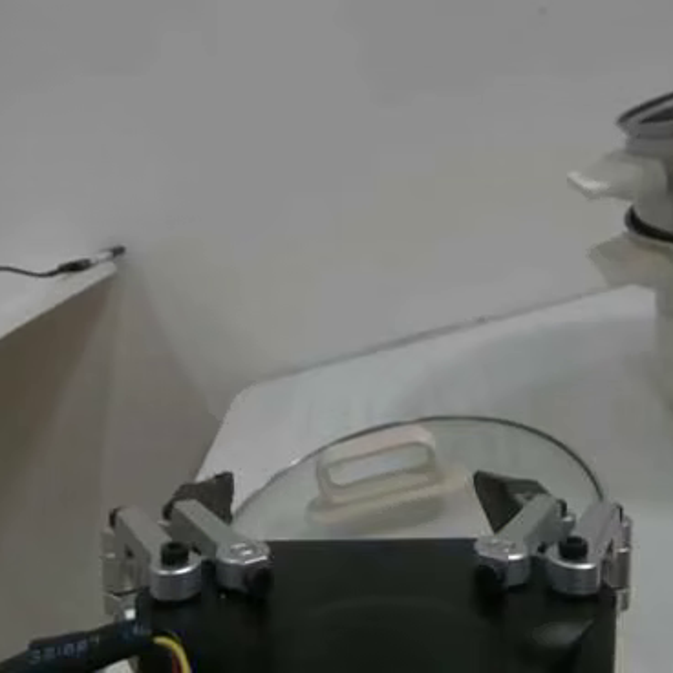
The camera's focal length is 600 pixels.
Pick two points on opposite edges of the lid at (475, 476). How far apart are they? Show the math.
True span ≈ 26.3 cm
Edge pixels: (270, 479), (592, 475)
Apparent span = √((592 − 270)² + (479 − 475)²) = 322 px
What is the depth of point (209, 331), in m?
0.782
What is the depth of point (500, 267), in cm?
72.8
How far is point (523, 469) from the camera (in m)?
0.448
